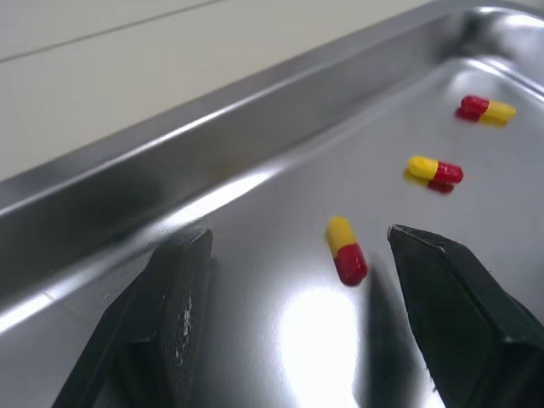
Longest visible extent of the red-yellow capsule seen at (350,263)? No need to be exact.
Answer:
About 0.02 m
